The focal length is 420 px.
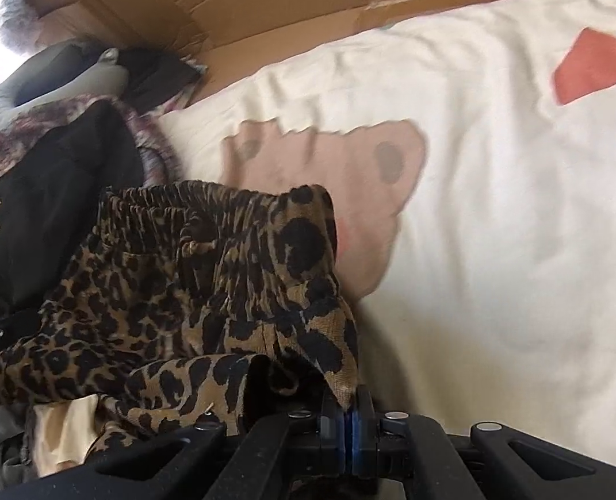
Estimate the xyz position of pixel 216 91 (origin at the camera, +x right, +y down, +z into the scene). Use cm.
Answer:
(-12.2, -21.0, 52.9)

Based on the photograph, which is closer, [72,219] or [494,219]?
[494,219]

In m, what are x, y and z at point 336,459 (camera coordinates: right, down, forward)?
(0.006, 0.048, 0.091)

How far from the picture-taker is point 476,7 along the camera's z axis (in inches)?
12.09

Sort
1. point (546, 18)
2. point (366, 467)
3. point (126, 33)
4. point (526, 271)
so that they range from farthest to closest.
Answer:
point (126, 33), point (546, 18), point (526, 271), point (366, 467)

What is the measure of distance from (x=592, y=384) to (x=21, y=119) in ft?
2.213

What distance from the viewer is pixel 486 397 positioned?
7.19 inches

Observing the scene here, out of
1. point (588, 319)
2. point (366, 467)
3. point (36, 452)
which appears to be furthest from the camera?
point (36, 452)

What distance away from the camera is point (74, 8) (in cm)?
55.7

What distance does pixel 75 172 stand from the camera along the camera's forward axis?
43.4cm

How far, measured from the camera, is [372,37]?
366 millimetres

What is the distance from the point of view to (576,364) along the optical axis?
16.3cm

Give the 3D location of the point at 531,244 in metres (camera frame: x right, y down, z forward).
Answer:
(0.116, -0.005, 0.203)

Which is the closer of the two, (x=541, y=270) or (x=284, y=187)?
(x=541, y=270)

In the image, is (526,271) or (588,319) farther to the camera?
(526,271)

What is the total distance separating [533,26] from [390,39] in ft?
0.427

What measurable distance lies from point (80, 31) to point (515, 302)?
78.2 centimetres

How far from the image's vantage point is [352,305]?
250 mm

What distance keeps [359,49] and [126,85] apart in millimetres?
412

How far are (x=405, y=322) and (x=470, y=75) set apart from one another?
0.184 metres

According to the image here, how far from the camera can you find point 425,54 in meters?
0.311

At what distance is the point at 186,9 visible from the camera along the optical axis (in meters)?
0.559

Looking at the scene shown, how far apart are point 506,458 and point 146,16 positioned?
72.7cm
